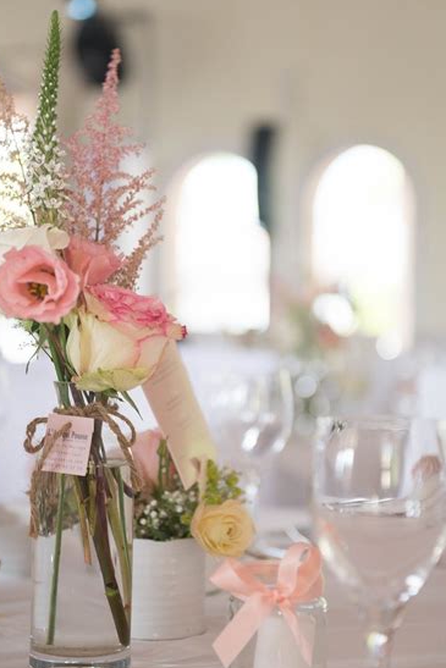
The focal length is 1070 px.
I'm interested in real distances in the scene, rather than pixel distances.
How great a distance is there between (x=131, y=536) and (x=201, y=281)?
8.26 metres

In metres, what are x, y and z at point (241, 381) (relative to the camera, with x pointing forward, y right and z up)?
(1.44, 0.02, -0.06)

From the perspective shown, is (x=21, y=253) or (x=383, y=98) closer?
(x=21, y=253)

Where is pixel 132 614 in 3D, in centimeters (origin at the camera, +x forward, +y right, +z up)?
(94, -8, -24)

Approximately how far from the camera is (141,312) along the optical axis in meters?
0.81

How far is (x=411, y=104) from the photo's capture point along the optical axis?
844 centimetres

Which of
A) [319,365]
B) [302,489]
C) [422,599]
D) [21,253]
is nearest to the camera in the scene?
[21,253]

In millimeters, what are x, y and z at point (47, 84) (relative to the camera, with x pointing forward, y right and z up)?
(836, -138, 195)

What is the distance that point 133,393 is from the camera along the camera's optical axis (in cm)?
132

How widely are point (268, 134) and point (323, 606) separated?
26.0ft

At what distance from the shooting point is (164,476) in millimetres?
986

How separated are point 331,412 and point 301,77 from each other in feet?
19.6

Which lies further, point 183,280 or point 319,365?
point 183,280

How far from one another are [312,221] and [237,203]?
0.68 metres

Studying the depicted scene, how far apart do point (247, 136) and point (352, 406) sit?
18.7 feet

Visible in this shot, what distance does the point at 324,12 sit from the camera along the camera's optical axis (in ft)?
28.2

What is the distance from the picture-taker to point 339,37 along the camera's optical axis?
8.53 meters

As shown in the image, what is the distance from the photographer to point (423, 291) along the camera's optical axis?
27.8 ft

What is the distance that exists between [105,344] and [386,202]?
812 centimetres

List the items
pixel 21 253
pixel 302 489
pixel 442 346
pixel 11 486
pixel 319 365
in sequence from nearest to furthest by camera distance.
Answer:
pixel 21 253
pixel 11 486
pixel 302 489
pixel 319 365
pixel 442 346

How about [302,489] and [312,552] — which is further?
[302,489]

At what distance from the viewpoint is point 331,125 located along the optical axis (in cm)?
857

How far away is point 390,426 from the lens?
0.74 meters
